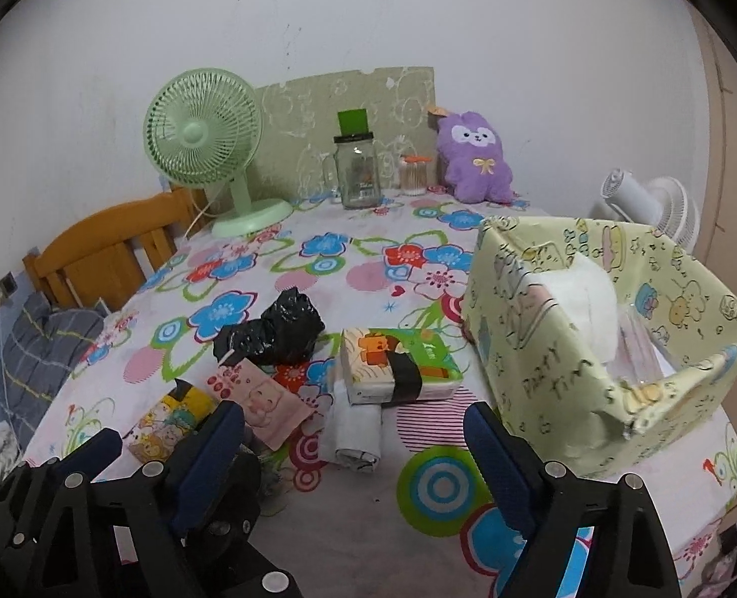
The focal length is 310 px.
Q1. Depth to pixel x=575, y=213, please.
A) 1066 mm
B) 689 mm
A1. B)

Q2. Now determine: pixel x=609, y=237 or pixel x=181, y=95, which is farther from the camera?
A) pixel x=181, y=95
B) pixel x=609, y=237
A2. A)

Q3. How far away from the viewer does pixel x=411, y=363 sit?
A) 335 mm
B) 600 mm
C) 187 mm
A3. C)

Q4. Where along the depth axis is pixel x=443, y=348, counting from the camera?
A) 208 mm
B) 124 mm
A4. A)

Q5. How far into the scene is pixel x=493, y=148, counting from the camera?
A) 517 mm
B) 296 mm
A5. A)

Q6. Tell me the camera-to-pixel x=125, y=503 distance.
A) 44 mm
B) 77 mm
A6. A)

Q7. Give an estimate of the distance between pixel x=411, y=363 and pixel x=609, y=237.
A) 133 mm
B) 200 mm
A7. B)

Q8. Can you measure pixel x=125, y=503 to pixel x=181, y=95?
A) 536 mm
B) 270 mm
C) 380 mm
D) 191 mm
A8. A)

